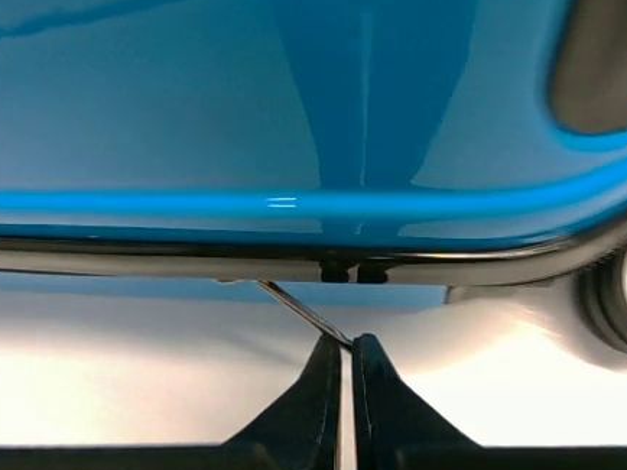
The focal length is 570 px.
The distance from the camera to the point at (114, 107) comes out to 3.3 inches.
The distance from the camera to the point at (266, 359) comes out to 9.2 inches.
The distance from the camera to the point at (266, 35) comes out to 2.6 inches.
